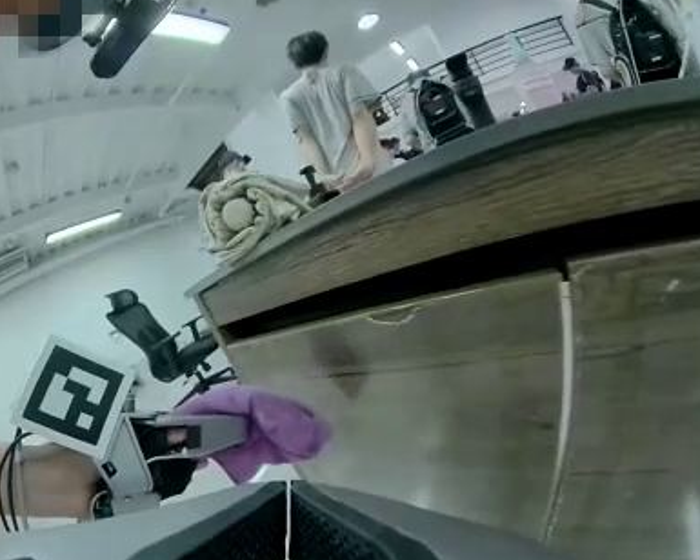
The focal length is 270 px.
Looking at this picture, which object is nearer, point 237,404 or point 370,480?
point 237,404

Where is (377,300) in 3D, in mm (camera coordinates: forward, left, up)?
(243, -24, -18)

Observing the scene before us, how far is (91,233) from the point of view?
10.697ft

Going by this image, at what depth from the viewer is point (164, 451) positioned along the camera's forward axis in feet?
0.471

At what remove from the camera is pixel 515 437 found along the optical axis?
0.213 metres

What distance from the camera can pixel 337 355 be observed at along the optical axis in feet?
0.886

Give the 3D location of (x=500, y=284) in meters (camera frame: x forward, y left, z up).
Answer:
(0.189, -0.104, 0.000)

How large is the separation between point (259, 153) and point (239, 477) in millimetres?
3835

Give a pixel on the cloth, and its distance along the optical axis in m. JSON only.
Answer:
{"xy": [251, 426], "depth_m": 0.220}

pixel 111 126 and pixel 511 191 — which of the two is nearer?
pixel 511 191

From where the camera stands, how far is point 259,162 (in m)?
3.466

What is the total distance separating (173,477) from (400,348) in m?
0.229

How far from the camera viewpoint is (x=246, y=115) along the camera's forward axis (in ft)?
10.725

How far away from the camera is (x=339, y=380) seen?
0.921 feet

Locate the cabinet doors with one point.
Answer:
[650,404]

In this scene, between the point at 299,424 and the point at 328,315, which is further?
the point at 328,315

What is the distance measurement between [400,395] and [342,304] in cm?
10.4

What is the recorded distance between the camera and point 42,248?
2549mm

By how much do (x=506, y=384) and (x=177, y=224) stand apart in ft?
18.590
